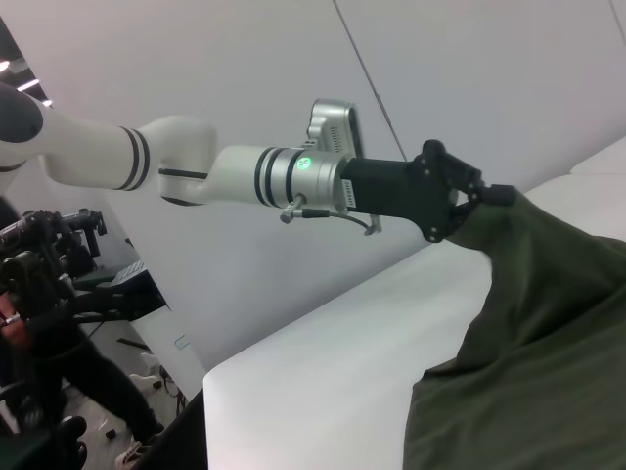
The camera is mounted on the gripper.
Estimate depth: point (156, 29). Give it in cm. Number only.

77.6

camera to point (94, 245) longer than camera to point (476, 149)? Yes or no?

Yes.

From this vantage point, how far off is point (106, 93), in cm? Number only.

77.6

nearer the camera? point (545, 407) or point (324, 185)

point (545, 407)

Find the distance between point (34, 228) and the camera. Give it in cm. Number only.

149.8

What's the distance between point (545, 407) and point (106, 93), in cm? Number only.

64.6

